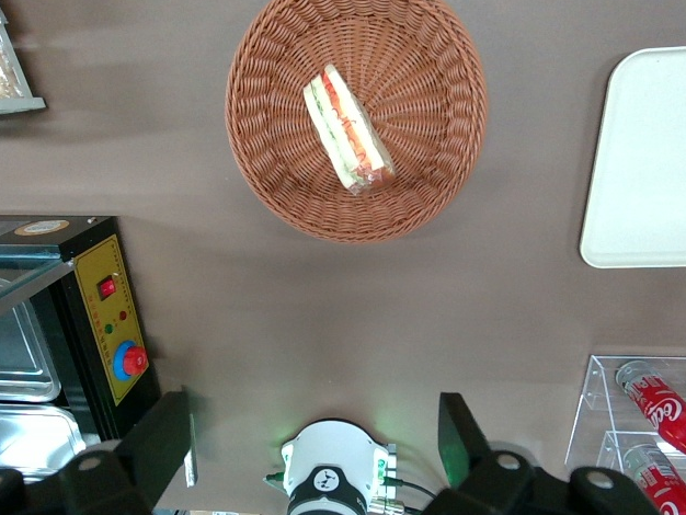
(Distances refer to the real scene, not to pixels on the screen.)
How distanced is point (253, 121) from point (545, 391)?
58.9 cm

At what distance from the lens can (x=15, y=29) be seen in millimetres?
527

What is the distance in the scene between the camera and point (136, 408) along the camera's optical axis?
2.177 ft

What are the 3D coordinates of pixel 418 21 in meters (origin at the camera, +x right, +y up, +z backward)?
(0.080, 0.252, -0.454)

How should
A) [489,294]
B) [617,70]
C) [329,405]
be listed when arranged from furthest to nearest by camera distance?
[329,405] → [489,294] → [617,70]

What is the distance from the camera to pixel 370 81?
0.49 metres

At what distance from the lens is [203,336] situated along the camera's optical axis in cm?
68.4

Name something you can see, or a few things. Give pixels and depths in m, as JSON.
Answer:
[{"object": "yellow control panel", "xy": [111, 334], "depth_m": 0.597}]

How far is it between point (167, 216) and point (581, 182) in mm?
557

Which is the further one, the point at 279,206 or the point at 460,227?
the point at 460,227

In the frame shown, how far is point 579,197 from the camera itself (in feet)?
1.77

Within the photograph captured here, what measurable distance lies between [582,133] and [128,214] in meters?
0.61

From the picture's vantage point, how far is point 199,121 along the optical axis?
548 millimetres

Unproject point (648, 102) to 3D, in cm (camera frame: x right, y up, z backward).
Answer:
(35.5, 18.0, -48.9)

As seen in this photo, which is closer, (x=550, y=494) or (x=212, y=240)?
(x=550, y=494)

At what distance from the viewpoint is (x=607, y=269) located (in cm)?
57.4

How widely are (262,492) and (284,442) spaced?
14.7 centimetres

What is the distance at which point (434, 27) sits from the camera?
44.6 centimetres
